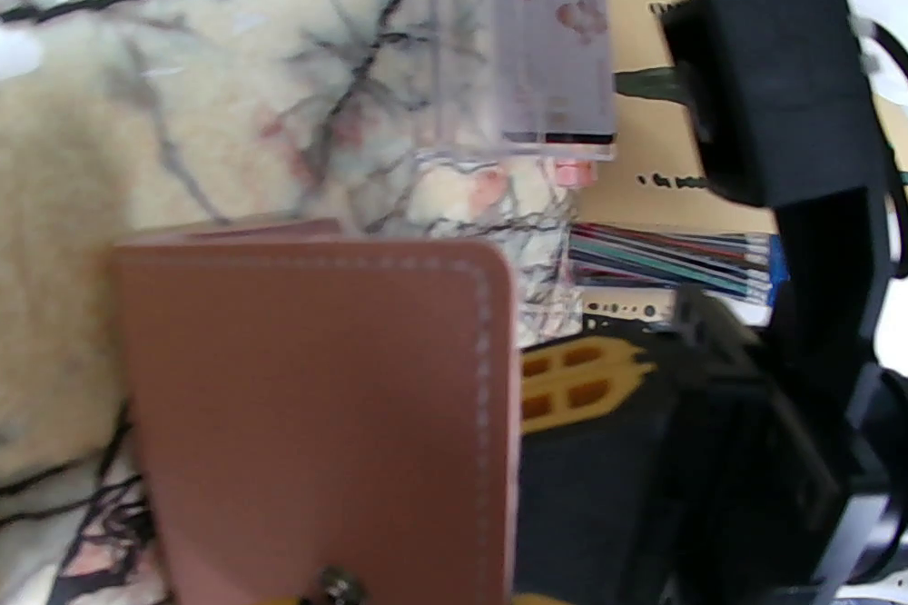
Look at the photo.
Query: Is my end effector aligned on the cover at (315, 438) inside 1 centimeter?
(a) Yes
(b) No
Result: (b) No
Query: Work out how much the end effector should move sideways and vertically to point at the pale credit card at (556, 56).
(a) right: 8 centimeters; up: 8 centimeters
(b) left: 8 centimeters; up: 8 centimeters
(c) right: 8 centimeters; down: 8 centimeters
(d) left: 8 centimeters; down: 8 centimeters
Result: (a) right: 8 centimeters; up: 8 centimeters
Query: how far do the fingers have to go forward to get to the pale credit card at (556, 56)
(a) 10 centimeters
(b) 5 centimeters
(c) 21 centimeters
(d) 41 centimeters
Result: (c) 21 centimeters
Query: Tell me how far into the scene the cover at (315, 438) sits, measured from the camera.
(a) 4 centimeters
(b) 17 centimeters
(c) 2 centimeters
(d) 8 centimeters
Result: (d) 8 centimeters
